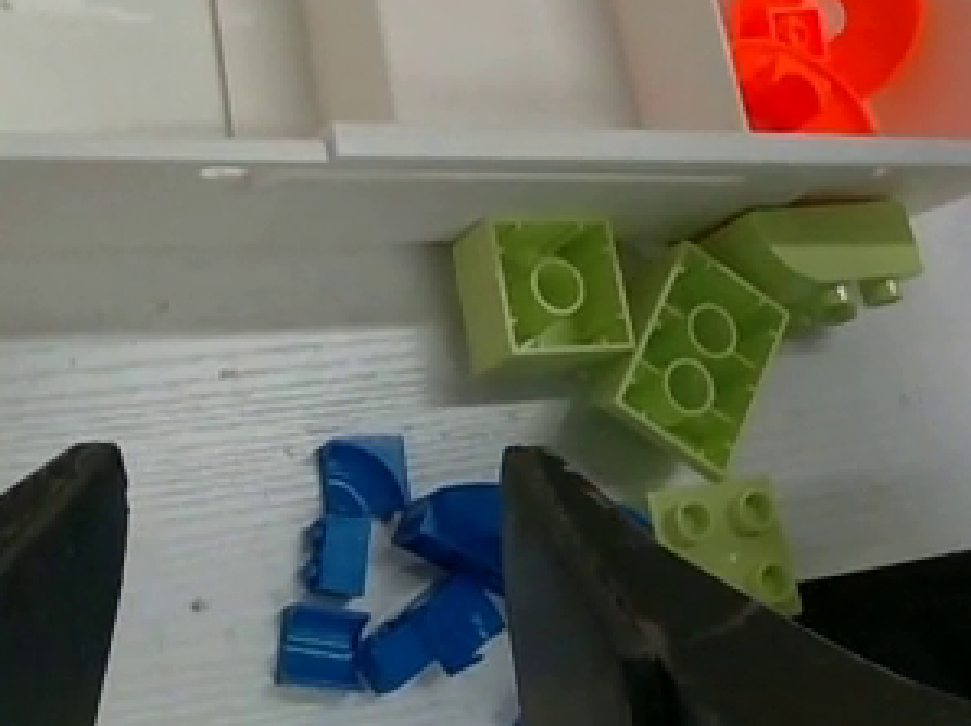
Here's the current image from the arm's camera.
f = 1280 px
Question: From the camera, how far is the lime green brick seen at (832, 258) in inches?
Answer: ~11.8 inches

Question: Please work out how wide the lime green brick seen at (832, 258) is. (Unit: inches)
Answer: ~1.2 inches

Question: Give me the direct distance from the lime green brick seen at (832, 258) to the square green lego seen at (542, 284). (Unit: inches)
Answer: ~2.8 inches

